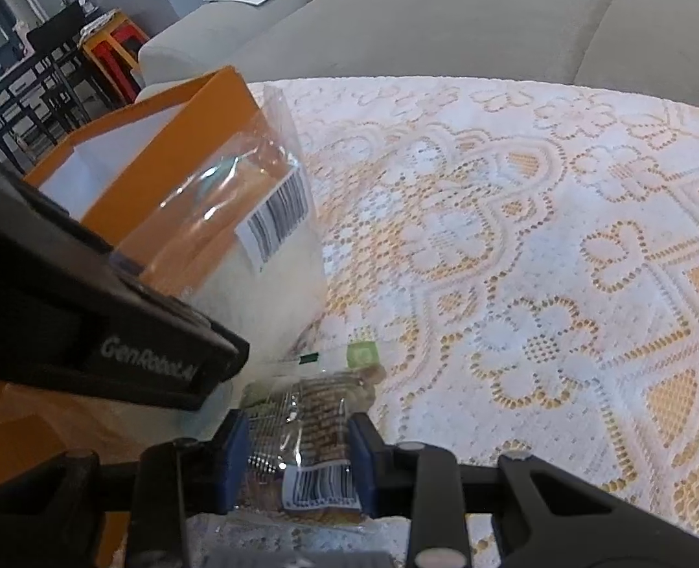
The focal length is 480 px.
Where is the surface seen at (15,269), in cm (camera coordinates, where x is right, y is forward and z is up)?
(-4.6, 5.6, 0.3)

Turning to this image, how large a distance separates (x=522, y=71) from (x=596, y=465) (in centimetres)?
38.2

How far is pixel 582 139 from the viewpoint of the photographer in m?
0.291

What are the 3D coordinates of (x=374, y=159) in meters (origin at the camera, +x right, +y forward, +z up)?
(0.020, 0.364, 0.095)

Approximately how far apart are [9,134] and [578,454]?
4.462 m

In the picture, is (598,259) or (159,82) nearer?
(598,259)

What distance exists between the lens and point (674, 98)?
0.306 meters

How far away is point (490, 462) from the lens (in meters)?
0.176

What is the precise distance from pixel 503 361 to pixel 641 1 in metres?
0.509

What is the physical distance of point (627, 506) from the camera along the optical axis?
0.212 feet

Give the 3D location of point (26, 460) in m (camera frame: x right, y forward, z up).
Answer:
(-0.136, 0.163, -0.075)

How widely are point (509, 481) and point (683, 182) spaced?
0.249 m

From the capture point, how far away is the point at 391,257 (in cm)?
27.9

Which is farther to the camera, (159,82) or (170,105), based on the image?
(159,82)

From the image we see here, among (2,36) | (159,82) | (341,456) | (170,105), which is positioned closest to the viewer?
(341,456)

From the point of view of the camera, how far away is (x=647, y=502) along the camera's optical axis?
0.140 m

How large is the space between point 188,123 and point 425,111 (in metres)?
0.210

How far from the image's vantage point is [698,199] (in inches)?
8.72

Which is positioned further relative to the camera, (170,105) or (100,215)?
(170,105)

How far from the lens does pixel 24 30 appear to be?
2.267m

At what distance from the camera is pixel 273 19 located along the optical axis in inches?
37.31

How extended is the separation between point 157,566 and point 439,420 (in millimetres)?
160

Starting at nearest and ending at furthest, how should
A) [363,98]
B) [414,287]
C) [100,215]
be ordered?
1. [100,215]
2. [414,287]
3. [363,98]
